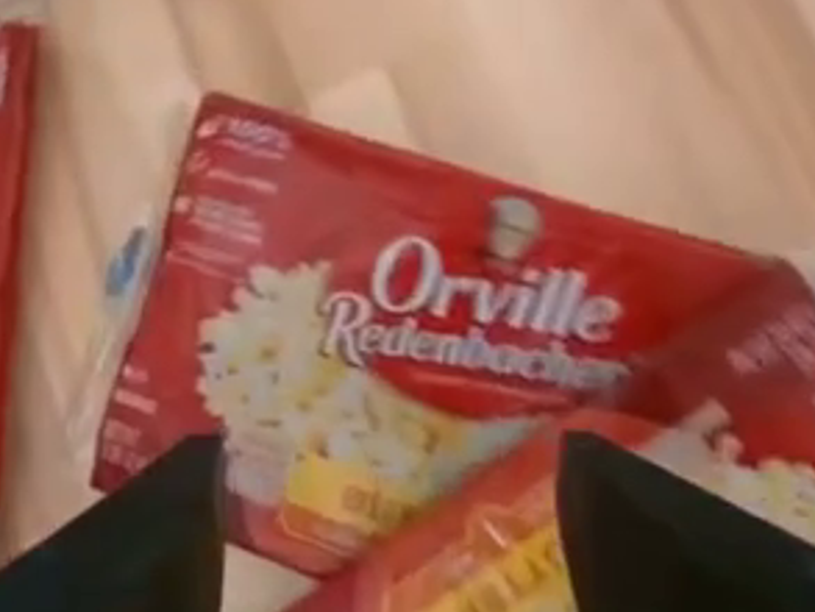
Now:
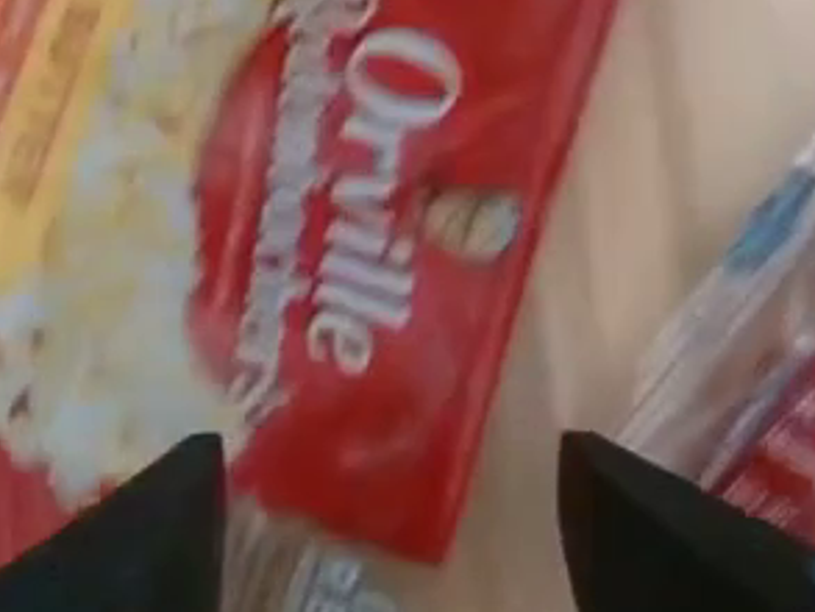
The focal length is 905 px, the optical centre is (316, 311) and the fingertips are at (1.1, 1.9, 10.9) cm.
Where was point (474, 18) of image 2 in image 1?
out of view
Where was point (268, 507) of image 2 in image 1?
out of view
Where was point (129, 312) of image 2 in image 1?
out of view
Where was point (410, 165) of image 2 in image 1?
out of view
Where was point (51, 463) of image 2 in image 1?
out of view
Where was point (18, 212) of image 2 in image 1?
out of view
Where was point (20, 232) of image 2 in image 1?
out of view
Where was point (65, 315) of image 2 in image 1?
out of view
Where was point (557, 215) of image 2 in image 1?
[29, 285]
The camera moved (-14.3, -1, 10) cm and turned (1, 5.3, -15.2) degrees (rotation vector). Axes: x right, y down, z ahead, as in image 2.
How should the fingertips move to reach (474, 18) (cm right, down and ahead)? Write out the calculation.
Same point in image 1: out of view, so can't triangulate
Depth by eye ≈ 14.1 cm
Right of the camera = (x − centre x) × depth ÷ focal length = (474 − 316) × 14.1 ÷ 905 = 2.5 cm
Down from the camera = (y − centre y) × depth ÷ focal length = (18 − 311) × 14.1 ÷ 905 = -4.6 cm
From the fingertips = (right, down, depth) − fingertips = (2.5, -4.6, 14.1) − (1.1, 1.9, 10.9) = (1.4, -6.5, 3.2) cm
Between the fingers? no
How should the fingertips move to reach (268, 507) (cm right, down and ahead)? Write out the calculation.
Same point in image 1: out of view, so can't triangulate
Depth by eye ≈ 13.6 cm
Right of the camera = (x − centre x) × depth ÷ focal length = (268 − 316) × 13.6 ÷ 905 = -0.7 cm
Down from the camera = (y − centre y) × depth ÷ focal length = (507 − 311) × 13.6 ÷ 905 = 2.9 cm
From the fingertips = (right, down, depth) − fingertips = (-0.7, 2.9, 13.6) − (1.1, 1.9, 10.9) = (-1.8, 1.0, 2.7) cm
Between the fingers? no
